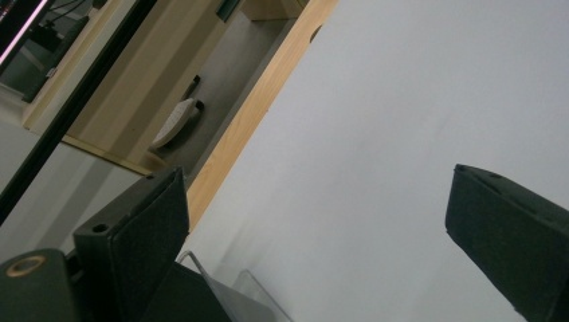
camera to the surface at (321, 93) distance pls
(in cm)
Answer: 34.2 cm
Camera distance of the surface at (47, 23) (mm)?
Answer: 1465 mm
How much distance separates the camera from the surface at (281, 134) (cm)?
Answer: 35.4 cm
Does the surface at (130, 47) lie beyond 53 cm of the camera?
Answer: yes
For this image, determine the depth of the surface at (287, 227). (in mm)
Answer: 289 mm
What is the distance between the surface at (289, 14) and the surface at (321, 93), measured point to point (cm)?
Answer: 149.1 cm
